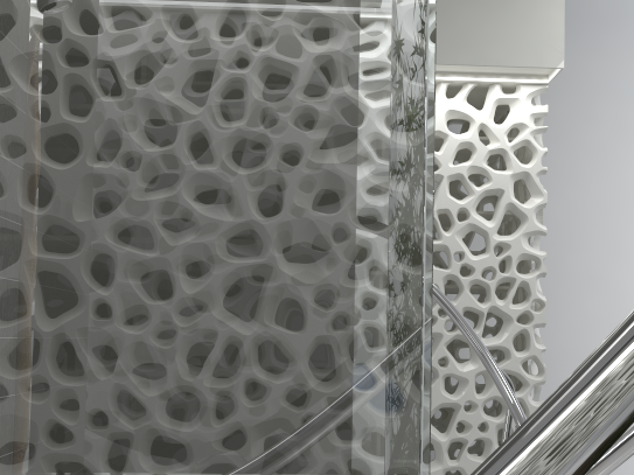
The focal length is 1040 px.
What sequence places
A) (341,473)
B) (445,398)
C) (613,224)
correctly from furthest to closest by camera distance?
1. (613,224)
2. (445,398)
3. (341,473)

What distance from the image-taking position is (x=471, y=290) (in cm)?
674

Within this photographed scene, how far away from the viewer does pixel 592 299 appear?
8630mm

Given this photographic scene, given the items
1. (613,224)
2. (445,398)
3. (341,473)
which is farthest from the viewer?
(613,224)

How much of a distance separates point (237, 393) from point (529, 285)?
4.91 meters

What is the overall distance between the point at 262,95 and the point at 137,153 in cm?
23

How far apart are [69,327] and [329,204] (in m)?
0.46

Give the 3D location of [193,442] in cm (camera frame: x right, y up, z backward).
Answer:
(-20, -33, -167)

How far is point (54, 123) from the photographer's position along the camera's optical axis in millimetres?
1718

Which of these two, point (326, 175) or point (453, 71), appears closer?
point (326, 175)

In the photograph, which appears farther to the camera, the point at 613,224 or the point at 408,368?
the point at 613,224

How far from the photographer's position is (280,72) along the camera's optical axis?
5.68ft

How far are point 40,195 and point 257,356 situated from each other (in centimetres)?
44

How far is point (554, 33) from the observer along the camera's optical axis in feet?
20.1

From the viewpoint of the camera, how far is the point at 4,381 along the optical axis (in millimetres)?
1678

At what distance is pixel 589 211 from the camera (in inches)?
343

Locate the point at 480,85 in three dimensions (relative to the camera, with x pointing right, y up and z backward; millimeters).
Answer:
(1038, 962, -6568)

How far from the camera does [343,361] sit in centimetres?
168

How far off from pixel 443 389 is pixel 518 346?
0.66 metres

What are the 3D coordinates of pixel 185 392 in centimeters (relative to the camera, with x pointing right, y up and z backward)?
(-21, -25, -168)

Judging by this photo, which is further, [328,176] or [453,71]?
[453,71]

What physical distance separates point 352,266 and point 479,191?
4831 millimetres

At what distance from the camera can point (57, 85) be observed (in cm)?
173
